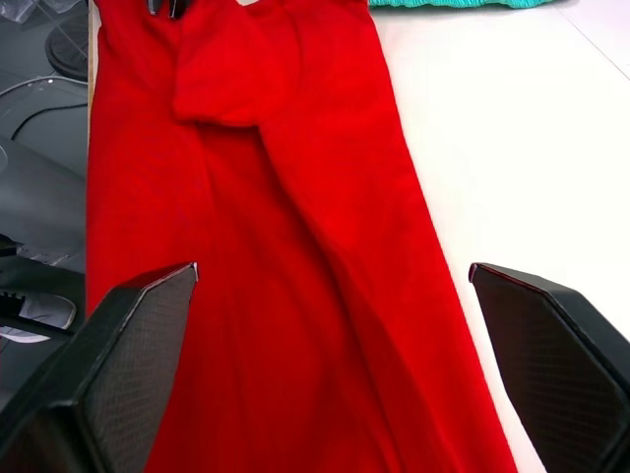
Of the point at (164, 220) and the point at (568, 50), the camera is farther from the point at (568, 50).
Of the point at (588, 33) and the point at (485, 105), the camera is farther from the point at (588, 33).
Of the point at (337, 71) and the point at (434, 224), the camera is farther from the point at (337, 71).
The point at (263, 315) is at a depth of 17.1 cm.
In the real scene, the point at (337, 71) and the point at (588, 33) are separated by 24.6 cm, point to point.
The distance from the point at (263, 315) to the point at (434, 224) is 10.8 cm.
